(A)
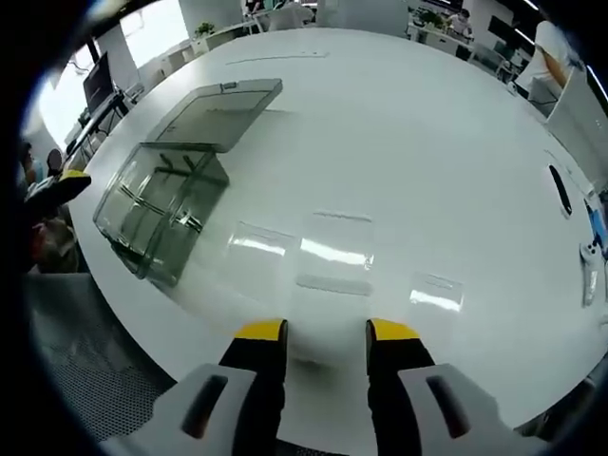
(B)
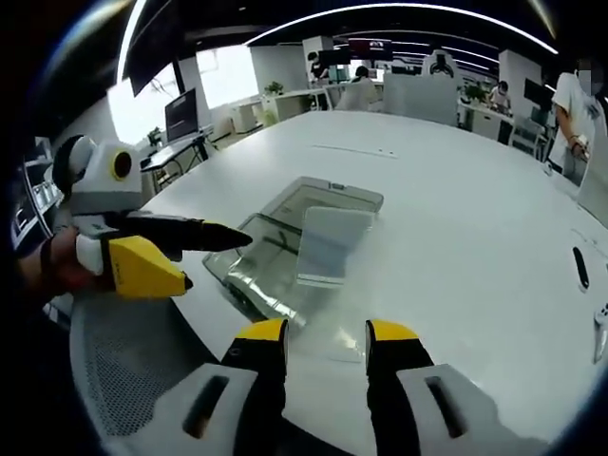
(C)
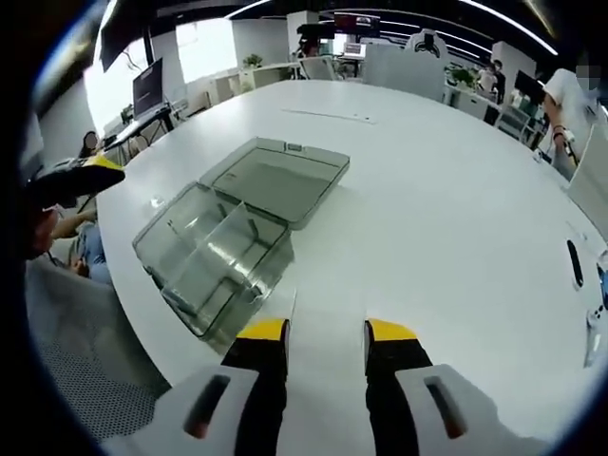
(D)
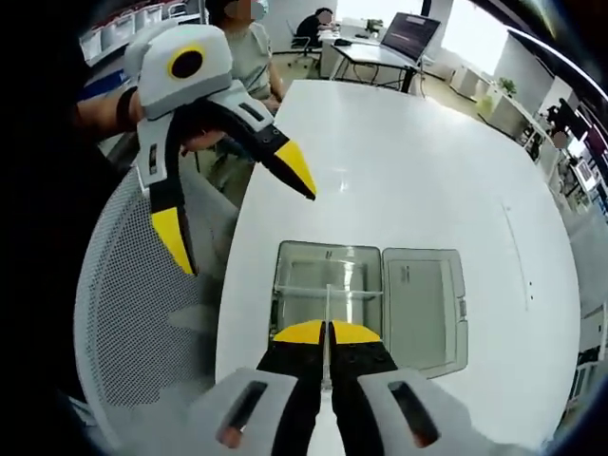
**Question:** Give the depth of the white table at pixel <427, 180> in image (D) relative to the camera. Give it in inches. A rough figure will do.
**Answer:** Around 14 inches

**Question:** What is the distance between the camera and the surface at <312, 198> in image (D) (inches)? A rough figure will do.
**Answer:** Around 6 inches

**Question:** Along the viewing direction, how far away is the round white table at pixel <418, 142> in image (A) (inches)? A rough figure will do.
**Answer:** Around 7 inches

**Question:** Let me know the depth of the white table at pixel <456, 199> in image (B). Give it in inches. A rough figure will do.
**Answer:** Around 13 inches

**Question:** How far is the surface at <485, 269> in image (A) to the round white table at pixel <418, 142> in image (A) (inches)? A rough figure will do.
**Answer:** Around 6 inches

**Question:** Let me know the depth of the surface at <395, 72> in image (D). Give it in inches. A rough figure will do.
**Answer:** Around 48 inches

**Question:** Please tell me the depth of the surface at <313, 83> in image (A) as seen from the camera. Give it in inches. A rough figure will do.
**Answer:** Around 10 inches

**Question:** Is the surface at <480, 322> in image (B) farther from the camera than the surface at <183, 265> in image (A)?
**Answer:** Yep

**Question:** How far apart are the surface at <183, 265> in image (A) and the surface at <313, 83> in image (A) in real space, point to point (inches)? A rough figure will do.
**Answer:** Around 12 inches

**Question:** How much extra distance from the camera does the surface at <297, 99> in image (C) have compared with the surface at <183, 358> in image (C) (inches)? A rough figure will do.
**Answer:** Around 18 inches

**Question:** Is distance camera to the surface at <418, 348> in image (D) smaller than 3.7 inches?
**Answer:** Nope

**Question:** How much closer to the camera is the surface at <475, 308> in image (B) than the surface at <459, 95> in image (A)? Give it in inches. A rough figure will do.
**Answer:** 3 inches

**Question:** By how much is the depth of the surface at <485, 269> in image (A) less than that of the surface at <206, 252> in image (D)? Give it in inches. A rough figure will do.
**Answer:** 5 inches

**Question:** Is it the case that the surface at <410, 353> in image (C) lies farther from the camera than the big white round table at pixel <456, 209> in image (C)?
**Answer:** Nope

